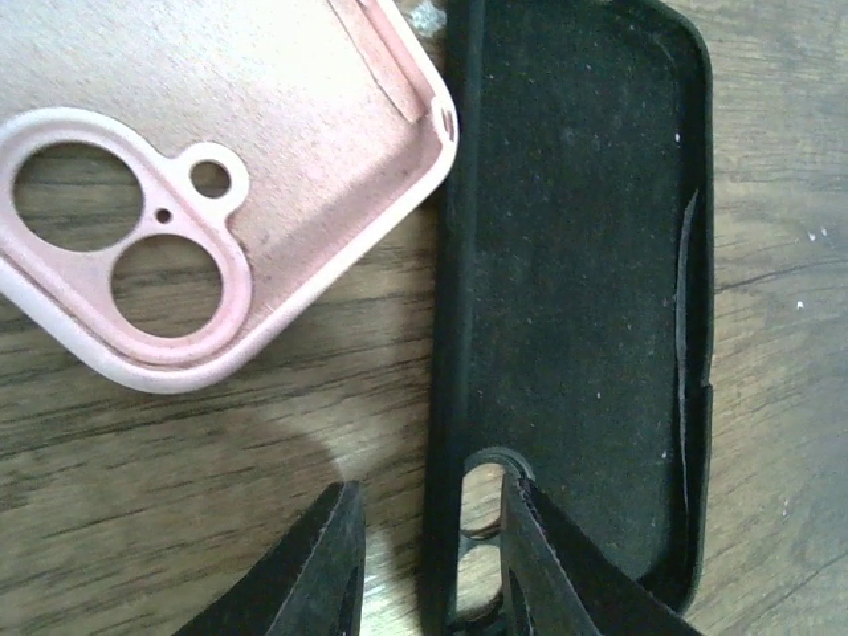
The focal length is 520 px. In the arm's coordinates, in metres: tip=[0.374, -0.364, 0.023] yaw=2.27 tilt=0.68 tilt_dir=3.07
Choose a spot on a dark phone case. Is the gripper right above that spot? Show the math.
Dark phone case: pixel (573, 350)
Where the gripper would land: (407, 497)
Error right in the image ≈ 0.040 m
Error up in the image ≈ 0.029 m
Image right, in the arm's axes = (cos(yaw), sin(yaw)) = (cos(2.27), sin(2.27)) = (-0.644, 0.765)
Image up, in the arm's axes = (-sin(yaw), cos(yaw)) = (-0.765, -0.644)
Move = error right * image right + error up * image up = 0.040 * (-0.644, 0.765) + 0.029 * (-0.765, -0.644) = (-0.048, 0.012) m
New position = tip + move = (0.374, -0.364) + (-0.048, 0.012) = (0.326, -0.352) m
Distance to move = sqrt((-0.048)^2 + 0.012^2) = 0.049 m
Lined up (within 0.02 m)? 0.049 >= 0.02, so no
